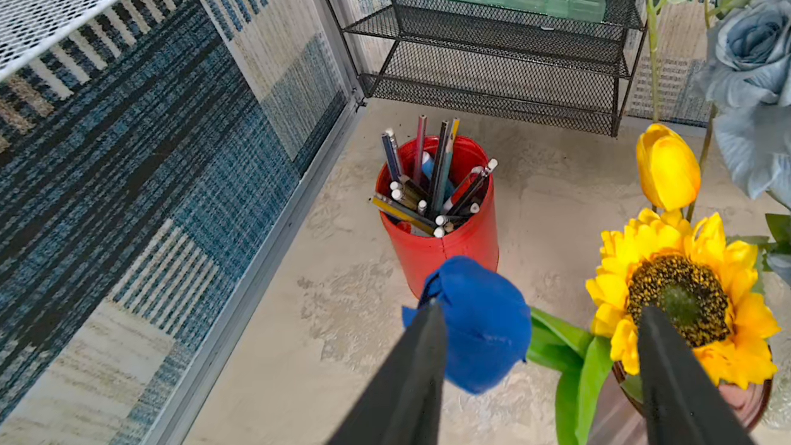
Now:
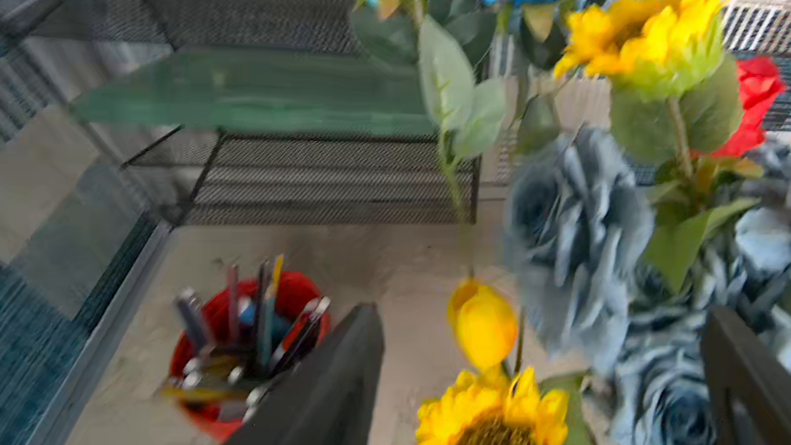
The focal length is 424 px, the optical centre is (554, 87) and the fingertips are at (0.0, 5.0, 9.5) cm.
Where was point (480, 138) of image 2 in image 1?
out of view
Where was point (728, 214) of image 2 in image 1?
out of view
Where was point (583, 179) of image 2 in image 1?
out of view
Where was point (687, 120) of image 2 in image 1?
out of view
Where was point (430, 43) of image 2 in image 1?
out of view
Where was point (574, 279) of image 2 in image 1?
out of view
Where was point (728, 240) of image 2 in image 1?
out of view
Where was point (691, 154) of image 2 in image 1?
out of view
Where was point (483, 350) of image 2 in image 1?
[670, 190]
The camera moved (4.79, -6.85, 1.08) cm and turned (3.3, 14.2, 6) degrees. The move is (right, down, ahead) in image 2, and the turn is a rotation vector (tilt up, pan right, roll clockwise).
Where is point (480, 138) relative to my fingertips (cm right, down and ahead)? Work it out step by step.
Same point in image 1: out of view, so can't triangulate
Depth ≈ 22.9 cm
Right of the camera ≈ -4.0 cm
Down from the camera ≈ 2.6 cm
From the fingertips = (right, down, depth) - fingertips = (-4.0, 2.6, 22.9) - (0.0, 5.0, 9.5) = (-4.0, -2.4, 13.4) cm
Would closing now pinch that exact spot? no
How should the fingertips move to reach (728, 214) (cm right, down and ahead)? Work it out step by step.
Same point in image 1: out of view, so can't triangulate
Depth ≈ 20.9 cm
Right of the camera ≈ 8.6 cm
Down from the camera ≈ 5.9 cm
From the fingertips = (right, down, depth) - fingertips = (8.6, 5.9, 20.9) - (0.0, 5.0, 9.5) = (8.6, 0.9, 11.4) cm
Would closing now pinch that exact spot? no
